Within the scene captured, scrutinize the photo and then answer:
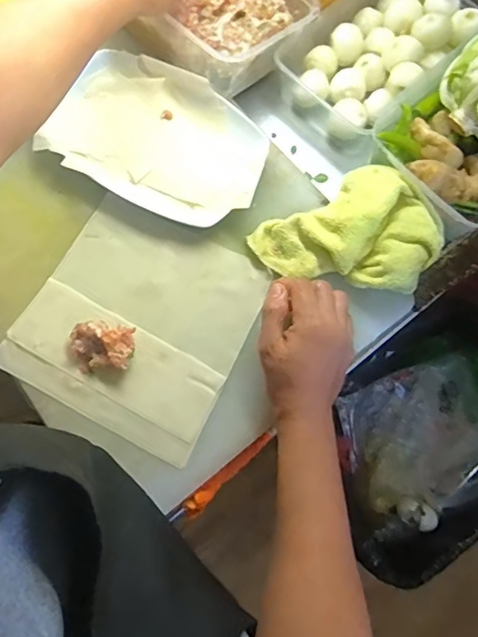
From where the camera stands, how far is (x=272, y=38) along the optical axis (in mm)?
499

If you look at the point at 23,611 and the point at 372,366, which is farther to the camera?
the point at 372,366

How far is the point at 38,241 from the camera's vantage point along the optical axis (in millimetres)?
514

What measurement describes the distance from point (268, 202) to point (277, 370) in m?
0.198

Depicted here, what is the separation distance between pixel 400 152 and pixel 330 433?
30.0 cm

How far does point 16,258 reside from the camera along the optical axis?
506 mm

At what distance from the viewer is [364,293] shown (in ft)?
1.676

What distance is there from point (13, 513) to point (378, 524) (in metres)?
0.788

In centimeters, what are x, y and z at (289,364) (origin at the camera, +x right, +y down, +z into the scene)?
(4.3, 3.8, 42.8)

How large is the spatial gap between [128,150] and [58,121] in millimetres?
79

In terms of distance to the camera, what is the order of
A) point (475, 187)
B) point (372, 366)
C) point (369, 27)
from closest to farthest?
point (475, 187) < point (369, 27) < point (372, 366)

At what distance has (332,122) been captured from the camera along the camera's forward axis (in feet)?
1.812

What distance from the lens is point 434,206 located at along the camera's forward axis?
485mm

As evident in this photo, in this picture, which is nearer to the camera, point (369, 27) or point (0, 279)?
point (0, 279)

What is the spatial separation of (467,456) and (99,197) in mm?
734

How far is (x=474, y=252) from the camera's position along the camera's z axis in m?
0.390

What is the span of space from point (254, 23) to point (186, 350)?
0.355m

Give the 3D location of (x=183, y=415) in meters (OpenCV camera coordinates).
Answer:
(-0.052, 0.089, 0.470)

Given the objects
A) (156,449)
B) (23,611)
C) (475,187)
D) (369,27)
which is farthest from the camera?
(369,27)

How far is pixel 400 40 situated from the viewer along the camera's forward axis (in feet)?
1.797

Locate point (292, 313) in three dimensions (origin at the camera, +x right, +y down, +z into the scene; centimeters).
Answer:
(4.7, -0.5, 43.9)

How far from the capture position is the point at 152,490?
450 mm
